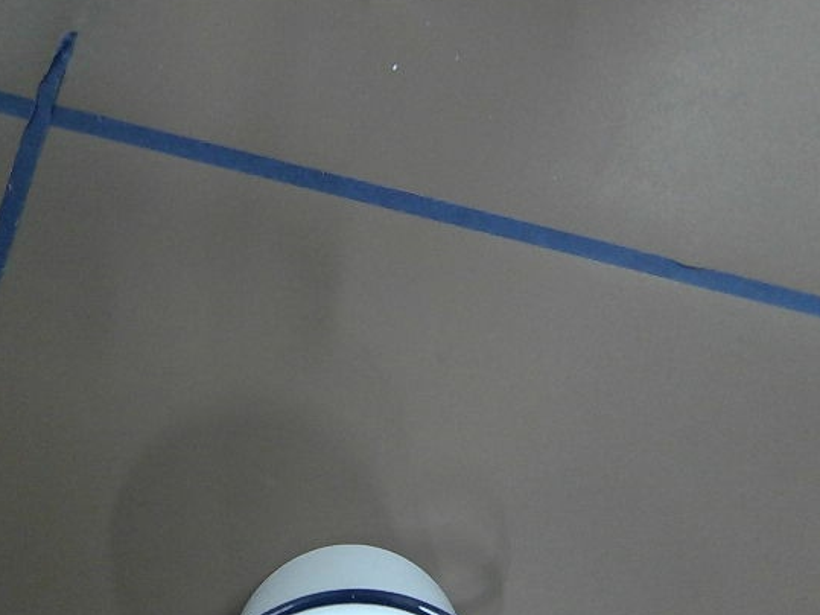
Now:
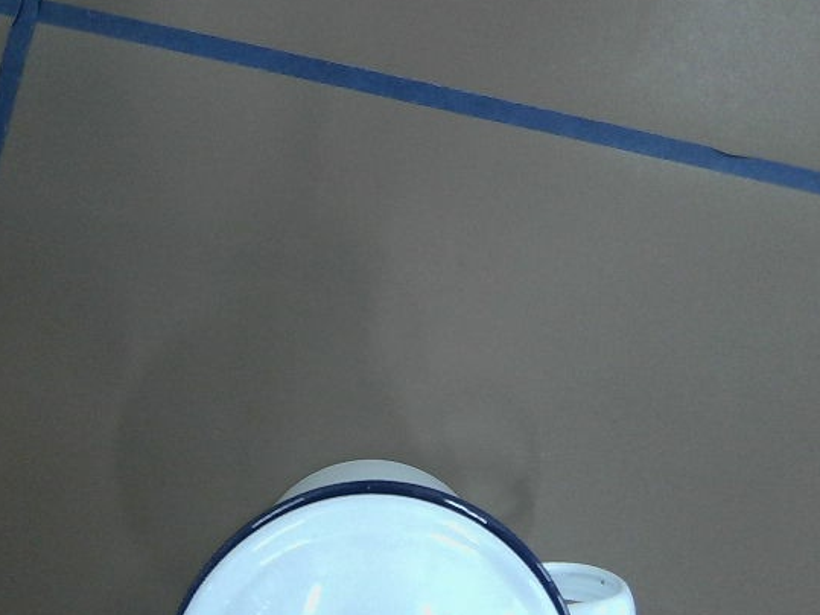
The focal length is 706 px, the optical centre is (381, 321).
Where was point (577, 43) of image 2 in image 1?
[550, 160]
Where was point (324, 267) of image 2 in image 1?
[313, 361]
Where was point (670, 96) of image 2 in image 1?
[634, 211]
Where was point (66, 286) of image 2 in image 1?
[68, 375]
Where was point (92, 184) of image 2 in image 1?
[96, 279]
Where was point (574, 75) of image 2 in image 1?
[547, 189]
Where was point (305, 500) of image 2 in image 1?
[294, 607]
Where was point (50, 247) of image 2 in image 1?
[55, 337]
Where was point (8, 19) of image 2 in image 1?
[22, 121]
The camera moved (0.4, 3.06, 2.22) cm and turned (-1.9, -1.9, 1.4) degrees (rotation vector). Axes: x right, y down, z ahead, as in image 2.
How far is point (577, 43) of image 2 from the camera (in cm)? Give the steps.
In image 1: (550, 160)
Lens distortion: small
With the camera's turn undone = (550, 160) rotated by (1.9, 1.9, -1.4) degrees = (572, 129)
Shift in y = 129 - 43 = 86 px
Pixels from centre = 129 - 321 = -192 px
Depth = (focal length × move down - pixels from centre × move ahead) / shift = (706 × 3.06 - (-192) × 2.22) / 86 = (2160.36 - (-426.24)) / 86 = 2586.6 / 86 = 30.1 cm
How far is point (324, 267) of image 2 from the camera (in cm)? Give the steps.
In image 1: (313, 361)
Lens distortion: small
With the camera's turn undone = (313, 361) rotated by (1.9, 1.9, -1.4) degrees = (337, 339)
Shift in y = 339 - 267 = 72 px
Pixels from centre = 339 - 321 = 18 px
Depth = (focal length × move down - pixels from centre × move ahead) / shift = (706 × 3.06 - 18 × 2.22) / 72 = (2160.36 - 39.96) / 72 = 2120.4 / 72 = 29.5 cm
